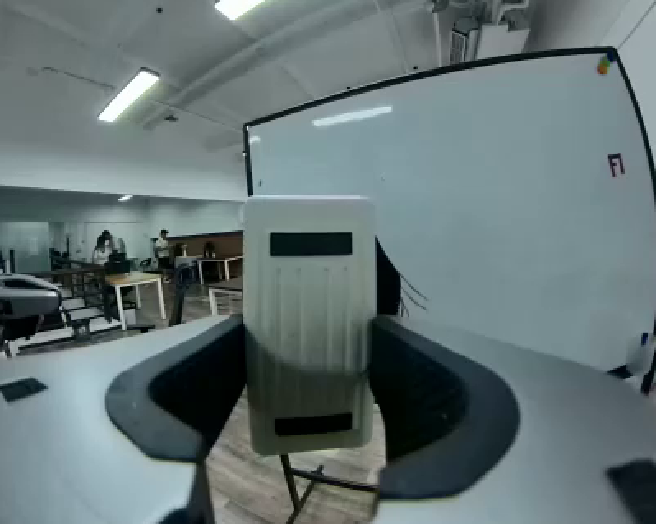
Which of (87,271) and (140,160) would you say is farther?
(140,160)

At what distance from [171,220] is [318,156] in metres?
6.010

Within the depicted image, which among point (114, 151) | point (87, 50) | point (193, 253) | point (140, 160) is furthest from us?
point (193, 253)

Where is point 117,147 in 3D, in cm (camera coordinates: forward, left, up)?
(323.3, 382.4, 187.4)

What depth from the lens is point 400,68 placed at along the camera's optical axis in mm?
2955

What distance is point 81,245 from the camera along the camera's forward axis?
409.6 centimetres

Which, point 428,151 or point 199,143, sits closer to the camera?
point 428,151

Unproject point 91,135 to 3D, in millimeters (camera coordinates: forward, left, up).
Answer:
(2746, 4038, 1900)

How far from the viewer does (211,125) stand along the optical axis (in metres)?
4.069

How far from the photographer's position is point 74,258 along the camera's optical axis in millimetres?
4016

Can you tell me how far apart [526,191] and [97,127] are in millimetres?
5385

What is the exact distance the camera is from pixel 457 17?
162.3cm

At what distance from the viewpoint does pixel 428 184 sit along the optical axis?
585mm

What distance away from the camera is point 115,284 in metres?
3.304

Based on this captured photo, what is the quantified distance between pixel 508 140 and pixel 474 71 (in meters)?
0.206

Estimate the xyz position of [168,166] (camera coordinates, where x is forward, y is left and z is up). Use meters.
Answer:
(4.240, 3.310, 1.835)

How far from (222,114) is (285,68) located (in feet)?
5.528

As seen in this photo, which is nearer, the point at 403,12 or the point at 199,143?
the point at 403,12

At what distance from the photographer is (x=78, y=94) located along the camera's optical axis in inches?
81.03

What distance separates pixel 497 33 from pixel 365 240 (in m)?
2.898

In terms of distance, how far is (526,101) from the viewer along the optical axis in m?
0.459

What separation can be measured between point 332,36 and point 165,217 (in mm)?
5369

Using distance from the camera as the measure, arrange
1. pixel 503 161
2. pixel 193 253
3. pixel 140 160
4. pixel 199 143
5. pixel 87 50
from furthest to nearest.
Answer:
1. pixel 193 253
2. pixel 199 143
3. pixel 140 160
4. pixel 87 50
5. pixel 503 161
